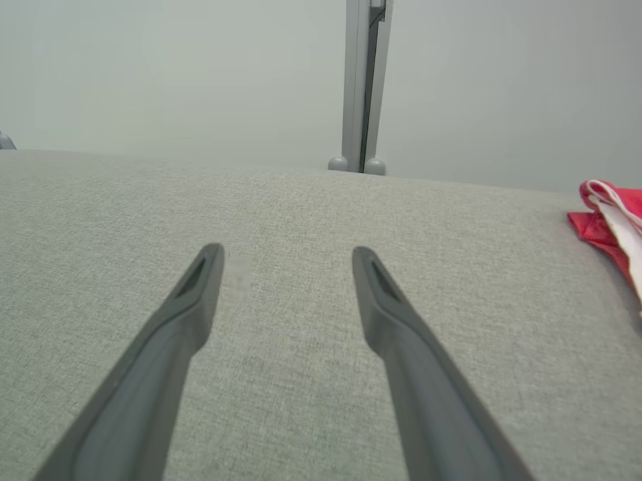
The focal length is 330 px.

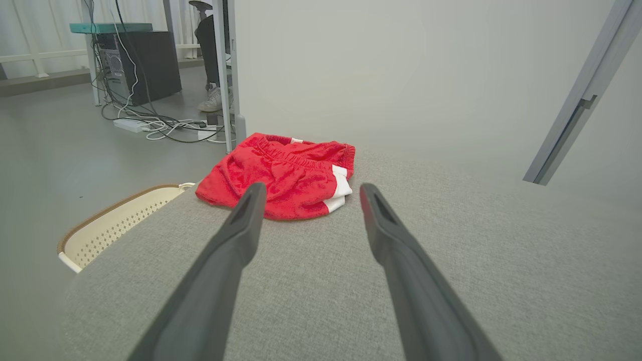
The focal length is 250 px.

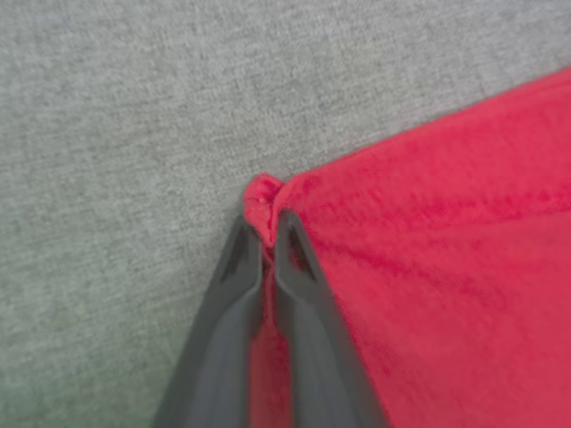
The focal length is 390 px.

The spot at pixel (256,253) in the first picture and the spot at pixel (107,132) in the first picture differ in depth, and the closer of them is the spot at pixel (256,253) in the first picture.
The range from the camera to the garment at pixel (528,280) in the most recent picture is 100 mm.
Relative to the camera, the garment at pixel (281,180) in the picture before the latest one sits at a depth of 305 mm.
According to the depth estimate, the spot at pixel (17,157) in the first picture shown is 419 mm from the camera.
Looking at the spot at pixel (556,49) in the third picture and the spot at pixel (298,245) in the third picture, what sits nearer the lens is the spot at pixel (298,245) in the third picture.
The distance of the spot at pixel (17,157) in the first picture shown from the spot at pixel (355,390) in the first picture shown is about 554 mm.
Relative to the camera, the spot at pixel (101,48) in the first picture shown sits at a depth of 602 mm.
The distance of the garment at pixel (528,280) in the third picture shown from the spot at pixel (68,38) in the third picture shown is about 129 mm.
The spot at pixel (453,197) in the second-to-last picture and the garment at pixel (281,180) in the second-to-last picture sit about 240 mm from each other.
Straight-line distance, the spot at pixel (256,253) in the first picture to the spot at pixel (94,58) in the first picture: 687 mm.
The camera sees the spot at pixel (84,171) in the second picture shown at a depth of 1056 mm.
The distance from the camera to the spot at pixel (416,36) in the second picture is 636 mm.
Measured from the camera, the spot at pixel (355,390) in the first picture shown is 162 mm away.
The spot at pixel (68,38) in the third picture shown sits 91 mm from the camera.
